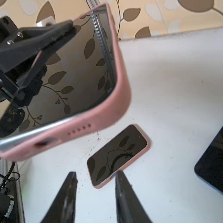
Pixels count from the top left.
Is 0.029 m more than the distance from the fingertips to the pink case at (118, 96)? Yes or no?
No.
